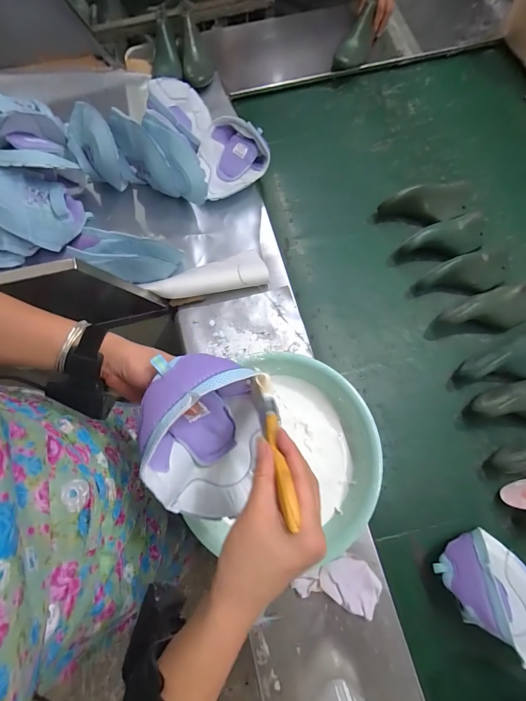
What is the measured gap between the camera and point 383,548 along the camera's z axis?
1.946ft

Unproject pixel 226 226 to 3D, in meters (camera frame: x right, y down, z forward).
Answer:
(-0.082, -0.279, 0.746)

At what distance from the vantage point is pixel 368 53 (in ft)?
3.011

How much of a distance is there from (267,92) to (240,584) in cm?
105.8

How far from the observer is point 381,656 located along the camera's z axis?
53.3 cm

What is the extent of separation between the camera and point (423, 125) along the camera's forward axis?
2.869 ft

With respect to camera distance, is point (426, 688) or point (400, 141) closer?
point (426, 688)

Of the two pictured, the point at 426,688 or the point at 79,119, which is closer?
the point at 426,688

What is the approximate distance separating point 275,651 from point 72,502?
47.1 cm

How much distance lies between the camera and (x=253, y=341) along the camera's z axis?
667mm

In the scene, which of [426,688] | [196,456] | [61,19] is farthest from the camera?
[61,19]

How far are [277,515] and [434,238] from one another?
66.8 cm

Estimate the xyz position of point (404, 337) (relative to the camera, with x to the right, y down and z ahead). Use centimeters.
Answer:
(29.2, -2.6, 69.0)

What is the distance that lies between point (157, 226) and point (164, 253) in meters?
0.171

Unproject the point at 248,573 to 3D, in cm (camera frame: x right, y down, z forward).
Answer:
(-1.0, 15.9, 23.7)

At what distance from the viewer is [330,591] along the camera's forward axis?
1.757 feet

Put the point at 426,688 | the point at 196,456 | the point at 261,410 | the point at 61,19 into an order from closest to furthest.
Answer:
1. the point at 261,410
2. the point at 196,456
3. the point at 426,688
4. the point at 61,19

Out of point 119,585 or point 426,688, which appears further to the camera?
point 426,688

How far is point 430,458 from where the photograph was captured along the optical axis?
63.1 cm

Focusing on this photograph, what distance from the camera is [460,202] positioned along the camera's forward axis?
2.426 feet

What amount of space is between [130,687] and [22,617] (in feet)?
0.365

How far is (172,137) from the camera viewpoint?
0.631m

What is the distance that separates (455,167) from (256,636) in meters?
1.084
